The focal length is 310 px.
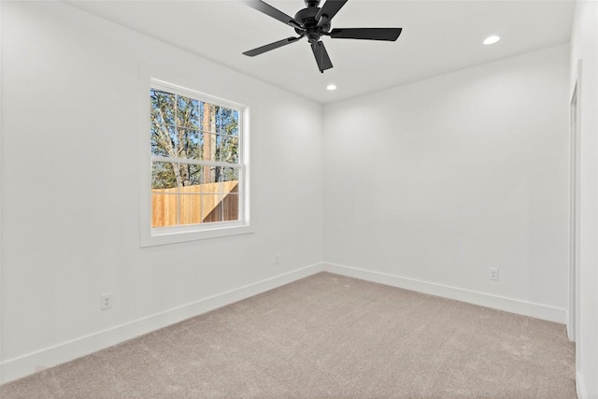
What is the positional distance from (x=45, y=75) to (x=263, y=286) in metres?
2.89

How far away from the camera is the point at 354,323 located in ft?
9.45

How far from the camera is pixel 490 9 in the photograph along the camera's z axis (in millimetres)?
2328

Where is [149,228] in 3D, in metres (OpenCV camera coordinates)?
(-1.35, 0.26, 2.77)

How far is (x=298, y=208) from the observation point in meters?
4.38

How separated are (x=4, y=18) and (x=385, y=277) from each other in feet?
14.2

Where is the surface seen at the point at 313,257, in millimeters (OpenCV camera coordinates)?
(219, 874, 4625)

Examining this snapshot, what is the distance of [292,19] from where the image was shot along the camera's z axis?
6.25 feet

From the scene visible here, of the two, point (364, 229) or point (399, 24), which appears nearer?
point (399, 24)

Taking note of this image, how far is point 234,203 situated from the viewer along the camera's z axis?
3.66 metres

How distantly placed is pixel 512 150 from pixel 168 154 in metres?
3.46

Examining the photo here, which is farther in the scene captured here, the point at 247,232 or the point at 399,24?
the point at 247,232

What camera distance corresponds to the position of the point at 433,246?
3709mm

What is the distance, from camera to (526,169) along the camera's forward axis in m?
3.05

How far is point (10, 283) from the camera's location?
204 centimetres

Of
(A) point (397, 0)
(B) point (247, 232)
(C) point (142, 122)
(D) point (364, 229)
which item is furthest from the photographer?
(D) point (364, 229)

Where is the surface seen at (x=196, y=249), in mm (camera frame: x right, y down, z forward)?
(-1049, 517, 3143)

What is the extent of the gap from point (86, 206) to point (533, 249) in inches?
159

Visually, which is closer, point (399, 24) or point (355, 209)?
point (399, 24)

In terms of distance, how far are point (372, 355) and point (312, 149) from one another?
299 cm

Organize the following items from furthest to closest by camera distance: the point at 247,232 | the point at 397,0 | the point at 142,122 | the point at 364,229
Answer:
the point at 364,229, the point at 247,232, the point at 142,122, the point at 397,0

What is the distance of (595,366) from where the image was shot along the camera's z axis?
139cm

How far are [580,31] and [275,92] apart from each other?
9.64 ft
